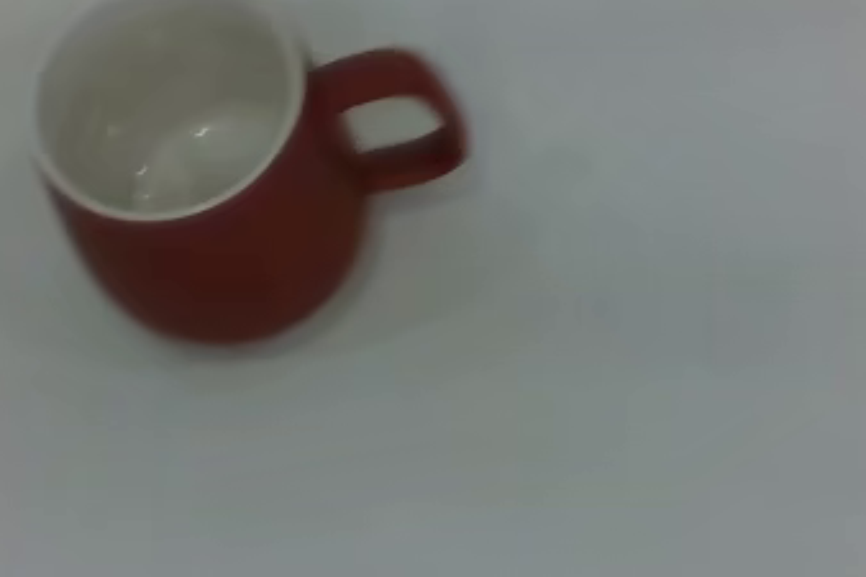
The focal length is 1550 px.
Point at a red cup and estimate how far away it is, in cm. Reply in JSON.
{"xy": [216, 219], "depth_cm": 40.6}
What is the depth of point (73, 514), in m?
0.478
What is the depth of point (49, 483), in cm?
48.3
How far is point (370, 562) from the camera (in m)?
0.458
